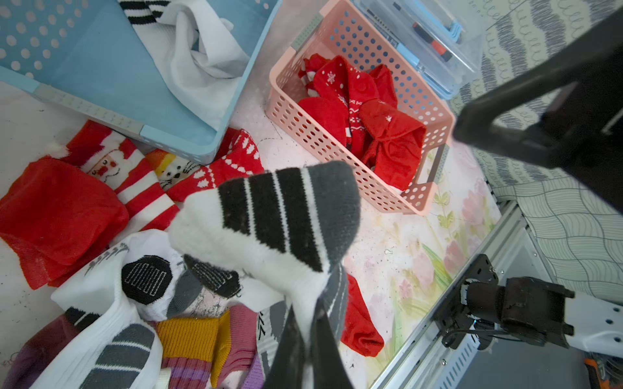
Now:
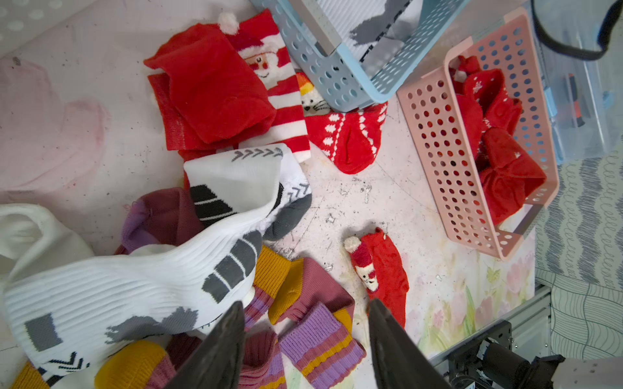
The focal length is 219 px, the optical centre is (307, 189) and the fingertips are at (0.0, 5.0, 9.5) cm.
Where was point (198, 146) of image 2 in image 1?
[63, 270]
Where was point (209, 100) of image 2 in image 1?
[59, 226]
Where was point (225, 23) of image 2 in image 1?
[52, 151]
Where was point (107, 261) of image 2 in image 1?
out of view
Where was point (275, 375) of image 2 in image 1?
out of view
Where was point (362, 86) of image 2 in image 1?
[181, 150]
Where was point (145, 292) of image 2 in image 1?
out of view
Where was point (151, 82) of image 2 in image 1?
[1, 235]
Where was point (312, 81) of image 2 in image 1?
[169, 152]
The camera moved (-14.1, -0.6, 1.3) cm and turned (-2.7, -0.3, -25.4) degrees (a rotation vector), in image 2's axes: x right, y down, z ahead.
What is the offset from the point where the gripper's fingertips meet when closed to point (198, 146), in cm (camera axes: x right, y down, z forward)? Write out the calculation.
In image 1: (63, 270)
Lens distortion: small
With the camera's turn undone = (63, 270) rotated by (2.7, 0.3, 25.4) degrees = (58, 148)
Shift in x = 58 − 198 = -140 px
Pixels from centre = 58 − 307 = -249 px
Depth = (focal length × move right − pixels from centre × move ahead) / shift = (219 × (-14.1) − (-249) × 1.3) / (-140) = (-3087.9 − (-323.7)) / (-140) = -2764.2 / (-140) = 19.7 cm
Right of the camera ≈ -9.8 cm
Down from the camera ≈ -3.7 cm
Offset = (right, down, depth) − fingertips = (-9.8, -3.7, 19.7) − (0.0, 5.0, 9.5) = (-9.8, -8.7, 10.2) cm
Would the fingertips close on that exact spot? no
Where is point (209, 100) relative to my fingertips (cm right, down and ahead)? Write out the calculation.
In image 1: (59, 226)
Lens distortion: small
With the camera's turn undone = (59, 226) rotated by (2.7, 0.3, 25.4) degrees = (71, 106)
Shift in x = 71 − 209 = -138 px
Pixels from centre = 71 − 307 = -236 px
Depth = (focal length × move right − pixels from centre × move ahead) / shift = (219 × (-14.1) − (-236) × 1.3) / (-138) = (-3087.9 − (-306.8)) / (-138) = -2781.1 / (-138) = 20.2 cm
Right of the camera ≈ -8.9 cm
Down from the camera ≈ -7.6 cm
Offset = (right, down, depth) − fingertips = (-8.9, -7.6, 20.2) − (0.0, 5.0, 9.5) = (-8.9, -12.6, 10.7) cm
Would the fingertips close on that exact spot? no
